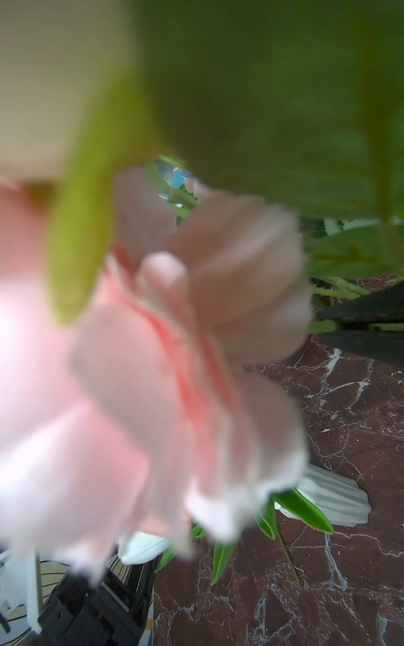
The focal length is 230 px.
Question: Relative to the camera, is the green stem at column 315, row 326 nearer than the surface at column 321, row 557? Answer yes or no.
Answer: Yes

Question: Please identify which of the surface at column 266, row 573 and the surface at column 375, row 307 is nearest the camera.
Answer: The surface at column 375, row 307

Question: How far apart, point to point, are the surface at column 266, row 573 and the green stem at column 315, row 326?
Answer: 483 millimetres

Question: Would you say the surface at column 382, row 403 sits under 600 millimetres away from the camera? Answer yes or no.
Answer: Yes

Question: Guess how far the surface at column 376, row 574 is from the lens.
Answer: 282 millimetres

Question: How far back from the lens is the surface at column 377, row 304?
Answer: 64 millimetres

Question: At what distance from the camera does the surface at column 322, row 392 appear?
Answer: 439 millimetres

